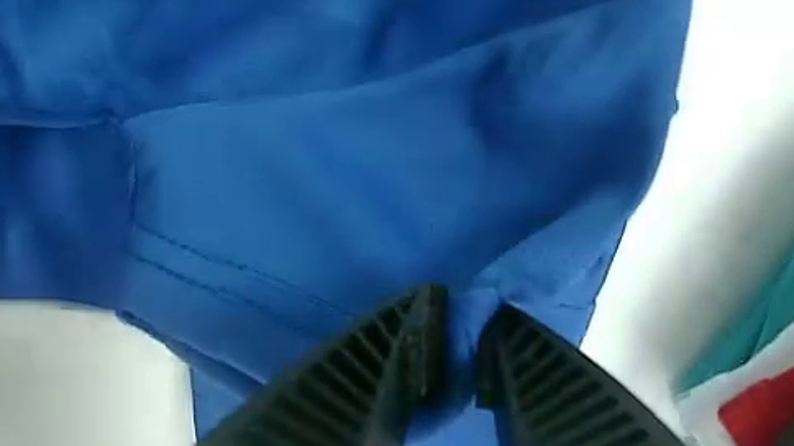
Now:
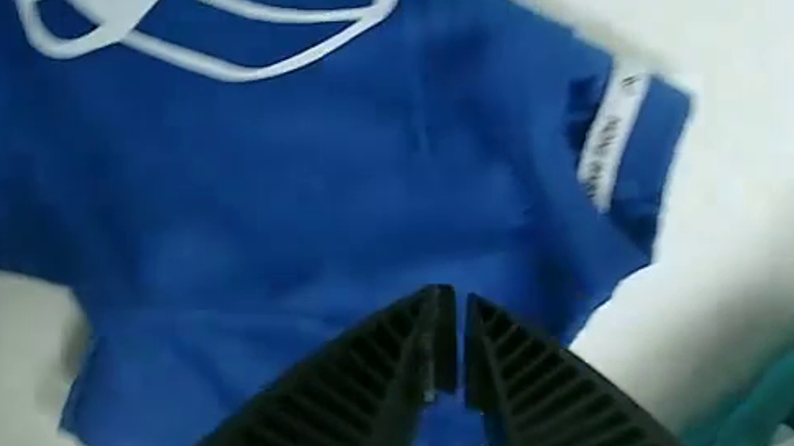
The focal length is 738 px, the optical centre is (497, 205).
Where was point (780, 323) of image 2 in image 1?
out of view
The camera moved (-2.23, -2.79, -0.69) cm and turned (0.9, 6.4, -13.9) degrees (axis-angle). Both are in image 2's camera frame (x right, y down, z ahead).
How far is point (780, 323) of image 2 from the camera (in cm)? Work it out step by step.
Same point in image 1: out of view, so can't triangulate
Depth by eye ≈ 25.5 cm
